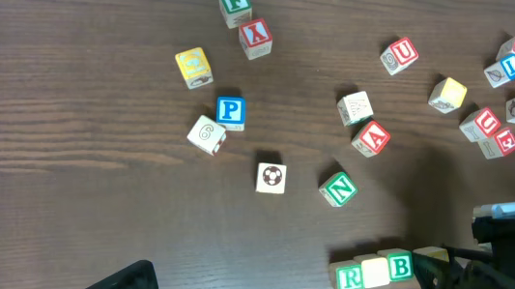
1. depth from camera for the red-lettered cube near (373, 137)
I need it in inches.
14.5
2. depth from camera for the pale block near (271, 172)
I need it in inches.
13.4
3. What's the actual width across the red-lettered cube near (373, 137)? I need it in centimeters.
3.9
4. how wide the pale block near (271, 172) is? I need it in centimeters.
3.0
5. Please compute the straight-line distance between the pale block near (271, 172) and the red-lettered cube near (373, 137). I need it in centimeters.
12.5
